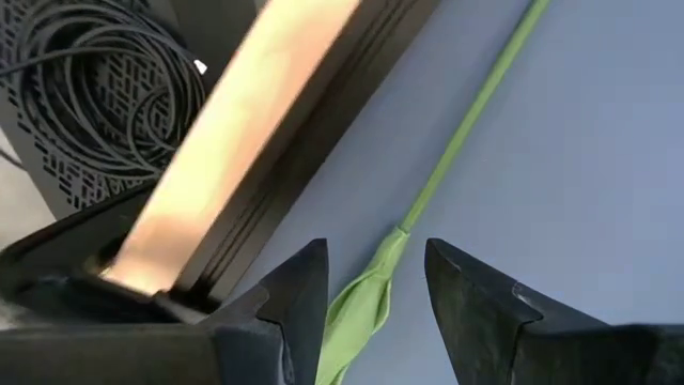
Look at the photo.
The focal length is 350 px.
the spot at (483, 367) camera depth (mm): 70
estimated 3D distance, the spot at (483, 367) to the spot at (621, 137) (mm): 120
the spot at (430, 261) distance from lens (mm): 100
